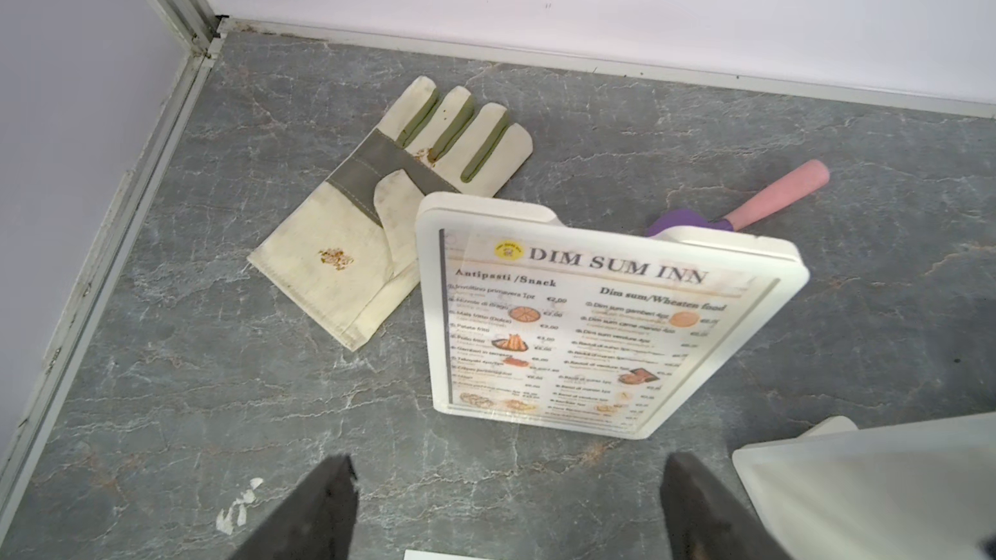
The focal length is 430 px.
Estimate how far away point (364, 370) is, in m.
0.358
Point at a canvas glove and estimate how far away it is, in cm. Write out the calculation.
Pixel: (337, 255)
Endpoints: (300, 306), (475, 114)
Span in the image = √((475 - 300)² + (306 - 114)²) = 260 px
Real span ≈ 24.2 cm
Distance from the camera = focal length × real span / span in the image = 430 × 24.2 / 260 = 40.0 cm
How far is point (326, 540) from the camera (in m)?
0.081
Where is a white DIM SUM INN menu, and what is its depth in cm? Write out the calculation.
Pixel: (582, 327)
Endpoints: (423, 299), (742, 344)
Span in the image = √((742 - 423)² + (344 - 299)²) = 322 px
Real span ≈ 16.7 cm
Distance from the camera = focal length × real span / span in the image = 430 × 16.7 / 322 = 22.3 cm
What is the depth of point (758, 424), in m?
0.358
